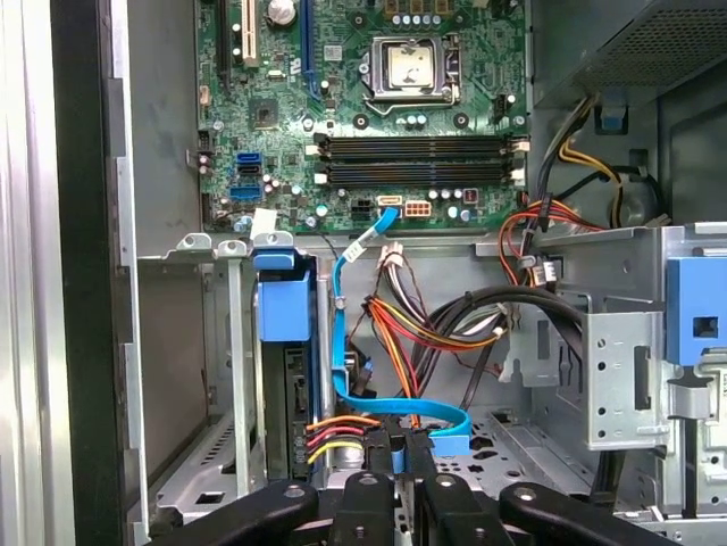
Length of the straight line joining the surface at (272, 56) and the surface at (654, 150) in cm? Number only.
31.0
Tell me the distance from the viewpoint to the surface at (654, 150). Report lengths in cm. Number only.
35.6
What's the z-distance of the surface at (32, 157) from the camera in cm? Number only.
34.9
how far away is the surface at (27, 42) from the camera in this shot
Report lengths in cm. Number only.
34.4
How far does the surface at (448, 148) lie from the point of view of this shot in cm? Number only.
33.6
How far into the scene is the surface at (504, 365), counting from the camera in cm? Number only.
30.4
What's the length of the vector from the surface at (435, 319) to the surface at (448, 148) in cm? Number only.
12.8
